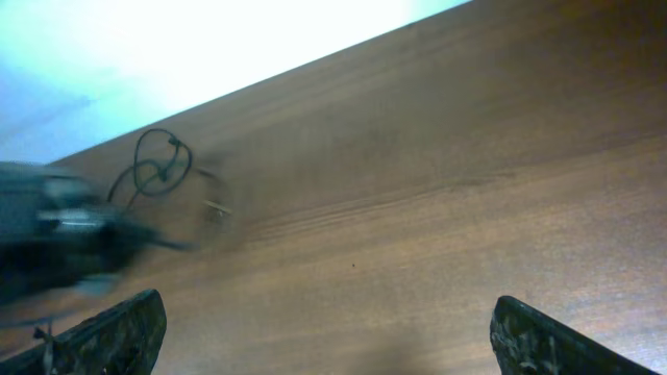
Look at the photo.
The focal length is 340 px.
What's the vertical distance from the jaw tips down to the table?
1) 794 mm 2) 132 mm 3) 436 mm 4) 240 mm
3)
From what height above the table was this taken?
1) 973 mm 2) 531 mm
2)
